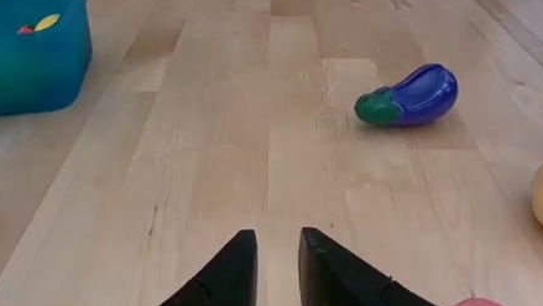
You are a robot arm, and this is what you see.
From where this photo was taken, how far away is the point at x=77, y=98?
32.2 centimetres

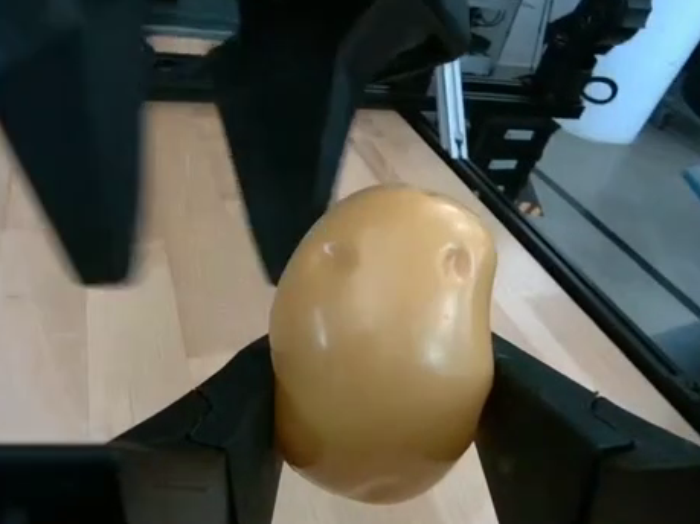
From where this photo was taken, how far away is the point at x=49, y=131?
7.0 centimetres

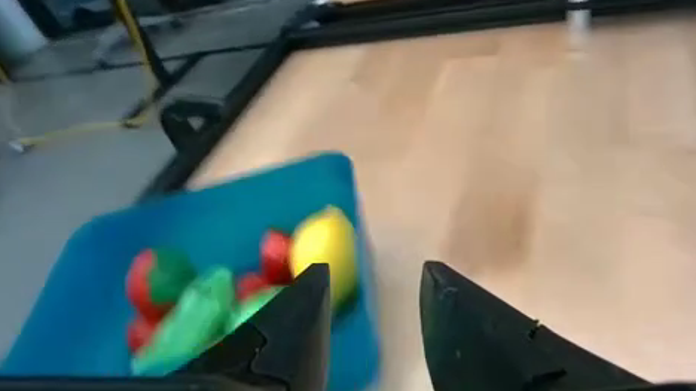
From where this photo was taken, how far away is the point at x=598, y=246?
26.2 centimetres

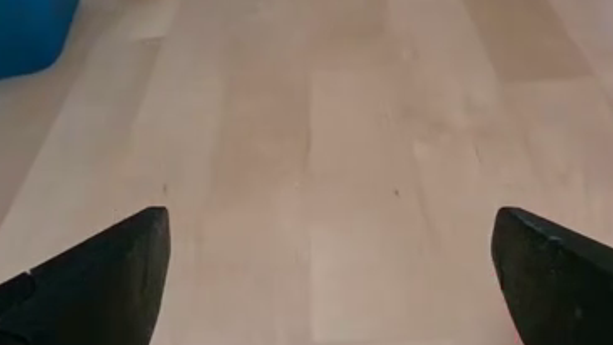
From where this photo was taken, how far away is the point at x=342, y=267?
20.9 centimetres

